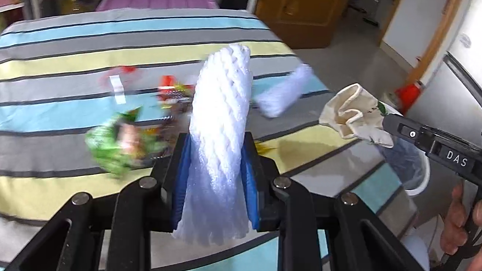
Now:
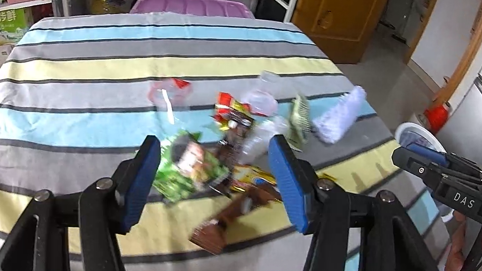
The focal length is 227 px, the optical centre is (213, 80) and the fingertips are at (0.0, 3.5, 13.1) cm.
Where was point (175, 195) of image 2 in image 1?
[117, 172]
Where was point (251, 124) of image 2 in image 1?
[190, 101]
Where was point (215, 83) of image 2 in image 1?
[165, 68]
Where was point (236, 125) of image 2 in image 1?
[175, 102]
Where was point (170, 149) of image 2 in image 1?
[112, 130]
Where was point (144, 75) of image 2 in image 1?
[101, 66]
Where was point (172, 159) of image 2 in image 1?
[114, 139]
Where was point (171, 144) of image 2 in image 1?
[112, 125]
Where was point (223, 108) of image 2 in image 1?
[164, 88]
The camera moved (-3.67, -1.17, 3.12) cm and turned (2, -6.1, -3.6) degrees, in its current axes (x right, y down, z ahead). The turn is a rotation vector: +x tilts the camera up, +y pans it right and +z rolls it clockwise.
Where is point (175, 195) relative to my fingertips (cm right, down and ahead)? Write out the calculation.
In image 1: (117, 172)
Lens distortion: too large to triangulate
Depth ≈ 13.6 cm
Right of the camera ≈ -2.5 cm
Down from the camera ≈ 7.7 cm
Offset = (right, down, depth) − fingertips = (-2.5, 7.7, 13.6) − (0.0, 3.5, 13.1) = (-2.5, 4.2, 0.5) cm
Is that point where the fingertips would close? no
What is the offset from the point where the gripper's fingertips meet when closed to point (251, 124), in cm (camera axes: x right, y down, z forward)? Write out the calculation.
In image 1: (190, 101)
Lens distortion: small
Corrected for the turn = (190, 101) rotated by (-2, 6.1, 3.6) degrees = (213, 108)
Parallax in x = 213 − 251 = -38 px
Pixels from centre = 213 − 213 = 0 px
Depth = (focal length × move right − pixels from centre × move ahead) ÷ parallax = (227 × (-3.67) − 0 × 3.12) ÷ (-38) = (-833.09 − 0) ÷ (-38) = -833.09 ÷ (-38) = 21.9 cm
Right of the camera ≈ 3.8 cm
Down from the camera ≈ 4.4 cm
Offset = (right, down, depth) − fingertips = (3.8, 4.4, 21.9) − (0.0, 3.5, 13.1) = (3.8, 0.9, 8.8) cm
Is that point where the fingertips would close? no
